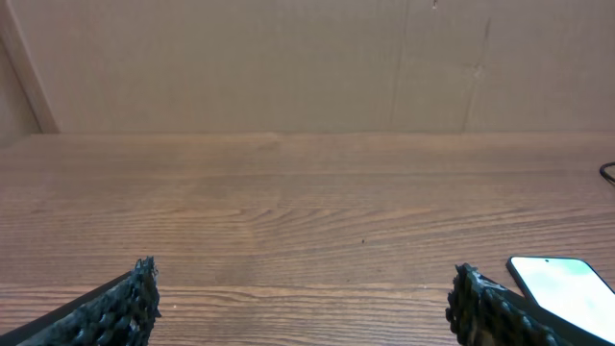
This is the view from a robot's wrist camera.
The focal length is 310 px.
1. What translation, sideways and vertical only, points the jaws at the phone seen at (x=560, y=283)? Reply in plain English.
Pointing the fingers straight at the phone seen at (x=560, y=283) calls for a shift of 23.6 centimeters right and 14.6 centimeters down.
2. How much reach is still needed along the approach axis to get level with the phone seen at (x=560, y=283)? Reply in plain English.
Looking down the gripper's axis, the fingertips are behind the phone seen at (x=560, y=283) by 14.4 centimeters.
